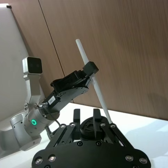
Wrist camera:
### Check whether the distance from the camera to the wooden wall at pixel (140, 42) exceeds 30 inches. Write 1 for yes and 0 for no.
0

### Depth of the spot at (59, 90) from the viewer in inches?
9.8 inches

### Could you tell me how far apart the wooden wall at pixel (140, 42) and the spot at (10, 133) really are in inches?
16.2 inches

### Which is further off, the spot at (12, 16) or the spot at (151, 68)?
the spot at (12, 16)

